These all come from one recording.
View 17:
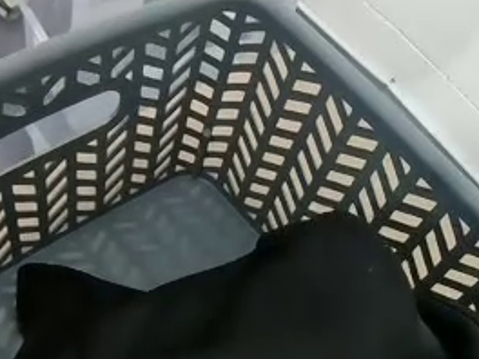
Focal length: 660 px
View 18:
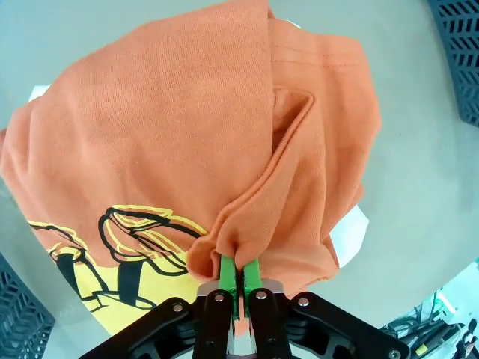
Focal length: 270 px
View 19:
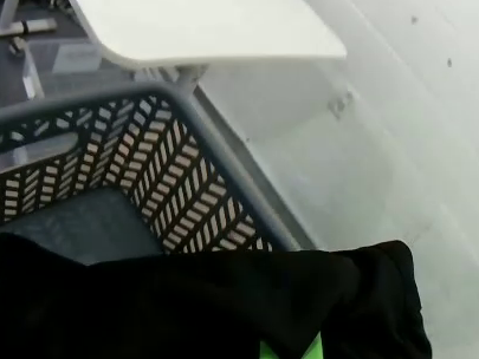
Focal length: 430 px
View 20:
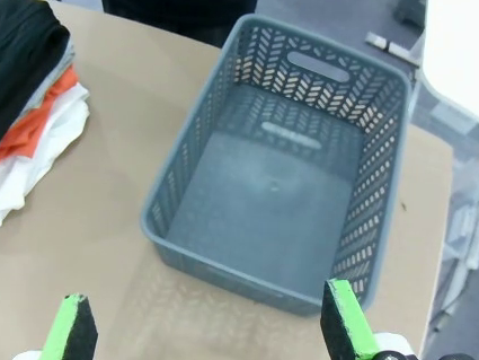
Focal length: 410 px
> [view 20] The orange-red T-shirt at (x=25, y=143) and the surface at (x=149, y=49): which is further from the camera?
the surface at (x=149, y=49)
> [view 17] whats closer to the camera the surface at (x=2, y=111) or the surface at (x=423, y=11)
the surface at (x=2, y=111)
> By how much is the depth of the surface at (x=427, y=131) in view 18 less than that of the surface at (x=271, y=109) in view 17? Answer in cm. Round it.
8 cm
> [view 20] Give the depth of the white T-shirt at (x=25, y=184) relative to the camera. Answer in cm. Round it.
44 cm
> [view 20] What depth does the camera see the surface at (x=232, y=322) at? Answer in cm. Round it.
44 cm
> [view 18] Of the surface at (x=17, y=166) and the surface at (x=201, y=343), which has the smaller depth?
the surface at (x=201, y=343)
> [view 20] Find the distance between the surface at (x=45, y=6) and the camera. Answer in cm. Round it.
40 cm
